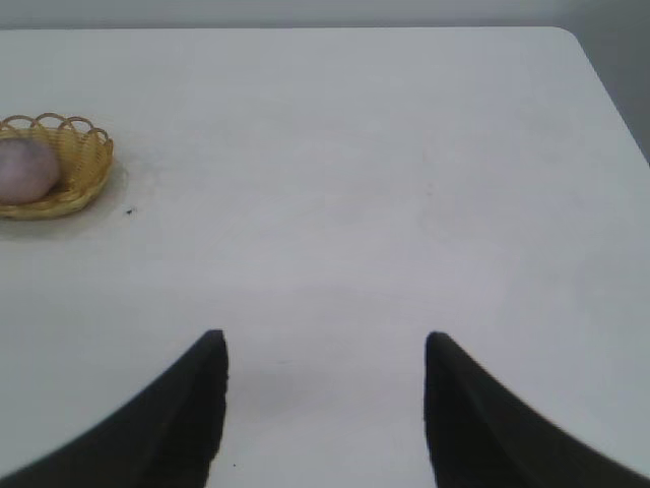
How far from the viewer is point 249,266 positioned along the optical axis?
1.308ft

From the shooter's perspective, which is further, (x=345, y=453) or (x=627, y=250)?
(x=627, y=250)

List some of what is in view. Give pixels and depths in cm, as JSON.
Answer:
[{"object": "peach", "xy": [27, 168], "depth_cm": 41.0}, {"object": "basket", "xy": [82, 168], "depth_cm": 44.6}]

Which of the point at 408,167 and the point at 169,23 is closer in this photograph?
the point at 408,167

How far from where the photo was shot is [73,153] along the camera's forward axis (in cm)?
45.9

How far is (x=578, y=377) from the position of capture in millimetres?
334

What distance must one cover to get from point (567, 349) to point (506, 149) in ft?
0.670

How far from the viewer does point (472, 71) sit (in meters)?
0.569

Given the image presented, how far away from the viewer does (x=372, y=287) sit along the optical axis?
384 millimetres

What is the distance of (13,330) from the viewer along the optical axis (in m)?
0.366

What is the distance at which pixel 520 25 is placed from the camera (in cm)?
65.9

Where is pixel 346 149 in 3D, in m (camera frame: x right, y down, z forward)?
(0.017, -0.078, 0.488)

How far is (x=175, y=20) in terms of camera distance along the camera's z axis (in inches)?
26.09

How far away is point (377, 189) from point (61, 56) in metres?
0.416

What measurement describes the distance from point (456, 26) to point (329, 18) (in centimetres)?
15.9

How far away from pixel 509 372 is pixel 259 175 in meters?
0.262

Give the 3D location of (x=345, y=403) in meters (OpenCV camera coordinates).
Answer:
(0.011, 0.106, 0.326)

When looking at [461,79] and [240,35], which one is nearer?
[461,79]
